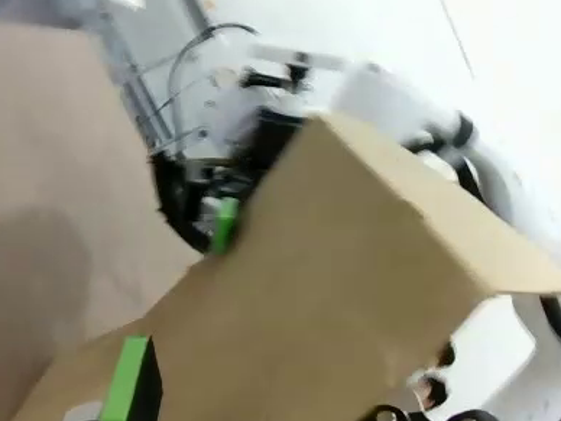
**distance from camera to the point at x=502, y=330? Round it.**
Approximately 354 centimetres.

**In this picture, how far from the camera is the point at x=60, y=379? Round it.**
Roughly 30 centimetres.

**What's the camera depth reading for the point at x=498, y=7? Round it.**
The camera is 370 centimetres from the point at x=498, y=7.

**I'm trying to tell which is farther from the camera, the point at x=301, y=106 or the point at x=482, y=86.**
The point at x=482, y=86 sits farther back.

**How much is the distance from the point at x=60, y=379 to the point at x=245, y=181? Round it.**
Estimated: 19 centimetres.

